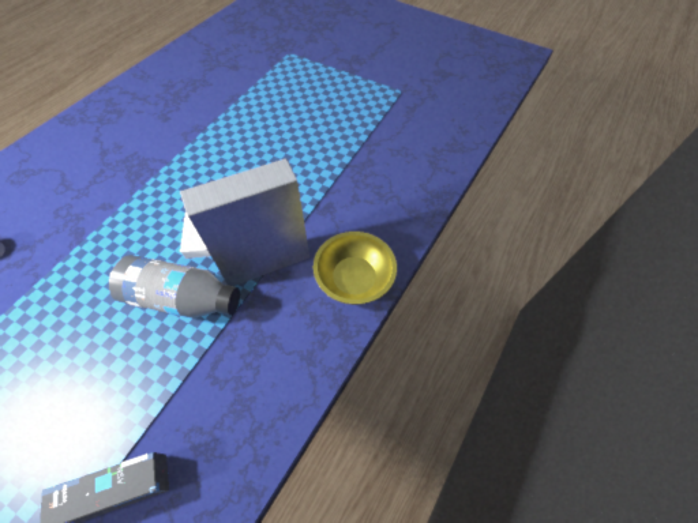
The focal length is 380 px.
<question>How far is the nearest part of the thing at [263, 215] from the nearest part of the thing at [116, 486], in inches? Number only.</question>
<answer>6.8</answer>
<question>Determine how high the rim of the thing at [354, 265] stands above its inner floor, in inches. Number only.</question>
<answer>0.9</answer>
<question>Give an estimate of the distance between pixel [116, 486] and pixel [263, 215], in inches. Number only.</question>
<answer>10.2</answer>
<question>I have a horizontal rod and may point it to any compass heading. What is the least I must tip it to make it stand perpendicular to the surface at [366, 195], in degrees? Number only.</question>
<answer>90</answer>
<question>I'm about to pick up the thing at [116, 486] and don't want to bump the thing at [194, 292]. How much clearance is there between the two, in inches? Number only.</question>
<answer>4.9</answer>
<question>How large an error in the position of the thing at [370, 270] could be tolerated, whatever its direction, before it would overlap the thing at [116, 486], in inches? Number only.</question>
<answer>8.2</answer>
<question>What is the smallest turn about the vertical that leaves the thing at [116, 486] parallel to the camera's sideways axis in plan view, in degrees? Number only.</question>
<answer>18</answer>
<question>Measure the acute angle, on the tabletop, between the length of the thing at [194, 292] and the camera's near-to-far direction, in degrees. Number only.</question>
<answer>78</answer>
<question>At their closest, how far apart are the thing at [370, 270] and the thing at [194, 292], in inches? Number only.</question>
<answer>3.2</answer>
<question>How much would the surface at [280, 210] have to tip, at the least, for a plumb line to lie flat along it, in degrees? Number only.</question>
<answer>0</answer>
